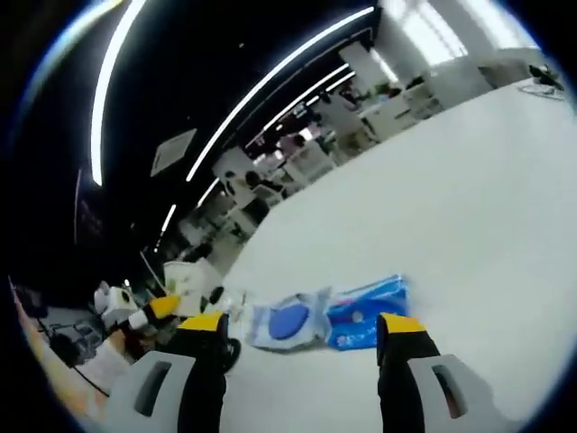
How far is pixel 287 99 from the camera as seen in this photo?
4.234m

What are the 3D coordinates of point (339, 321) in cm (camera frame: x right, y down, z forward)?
(6.4, 15.0, 26.4)

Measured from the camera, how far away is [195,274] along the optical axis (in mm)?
271

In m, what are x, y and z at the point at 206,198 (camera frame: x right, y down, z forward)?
(-2.473, -0.703, 4.709)

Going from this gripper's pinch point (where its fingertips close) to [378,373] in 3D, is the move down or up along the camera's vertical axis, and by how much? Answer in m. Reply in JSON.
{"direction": "down", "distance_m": 0.131}

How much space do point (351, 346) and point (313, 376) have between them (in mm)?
76

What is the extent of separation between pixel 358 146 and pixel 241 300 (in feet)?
8.861

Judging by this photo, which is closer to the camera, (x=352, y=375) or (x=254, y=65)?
(x=352, y=375)

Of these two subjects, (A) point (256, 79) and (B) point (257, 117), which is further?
(B) point (257, 117)

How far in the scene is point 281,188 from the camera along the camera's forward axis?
3.085m

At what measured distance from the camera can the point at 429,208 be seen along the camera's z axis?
0.320m

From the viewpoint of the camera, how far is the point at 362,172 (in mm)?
705

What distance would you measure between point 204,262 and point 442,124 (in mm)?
2320

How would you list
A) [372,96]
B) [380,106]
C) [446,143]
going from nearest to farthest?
[446,143] → [380,106] → [372,96]

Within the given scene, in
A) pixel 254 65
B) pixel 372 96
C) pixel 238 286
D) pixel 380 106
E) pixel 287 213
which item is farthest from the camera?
pixel 372 96

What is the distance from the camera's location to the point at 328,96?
2167mm

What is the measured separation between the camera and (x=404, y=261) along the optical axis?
0.284 metres

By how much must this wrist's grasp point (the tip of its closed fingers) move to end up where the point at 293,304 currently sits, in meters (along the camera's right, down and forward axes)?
(-0.022, 0.113, 0.251)

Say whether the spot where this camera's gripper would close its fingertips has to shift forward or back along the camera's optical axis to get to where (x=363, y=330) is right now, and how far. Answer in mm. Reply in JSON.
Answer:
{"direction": "forward", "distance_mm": 103}

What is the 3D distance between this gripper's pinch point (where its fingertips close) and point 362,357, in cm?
16.4

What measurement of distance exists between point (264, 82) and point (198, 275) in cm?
404.0

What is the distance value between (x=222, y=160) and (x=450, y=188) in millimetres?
5231

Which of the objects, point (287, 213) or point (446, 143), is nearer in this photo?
point (446, 143)

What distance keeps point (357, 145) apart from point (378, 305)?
277.5cm

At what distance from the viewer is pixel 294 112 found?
2935 millimetres

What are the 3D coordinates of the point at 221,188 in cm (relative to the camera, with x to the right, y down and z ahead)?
(-205.3, -98.2, 472.9)

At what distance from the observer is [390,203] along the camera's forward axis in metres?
0.432
